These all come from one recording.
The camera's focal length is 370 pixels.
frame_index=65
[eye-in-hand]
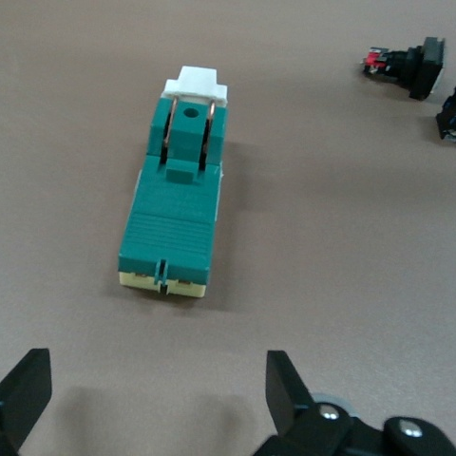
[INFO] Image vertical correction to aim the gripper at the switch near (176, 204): up
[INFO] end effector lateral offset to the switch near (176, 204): right 0.008 metres
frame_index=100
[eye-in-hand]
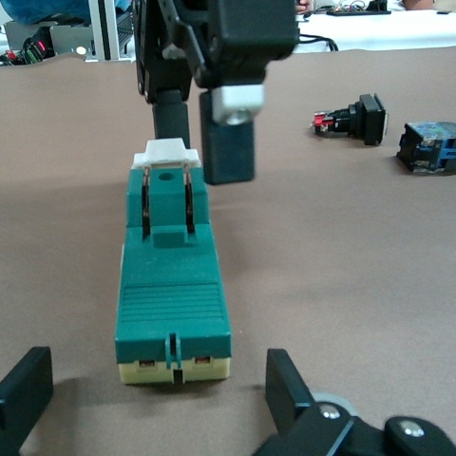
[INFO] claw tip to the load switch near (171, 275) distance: 0.044 metres
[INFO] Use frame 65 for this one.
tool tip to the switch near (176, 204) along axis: 0.031 metres
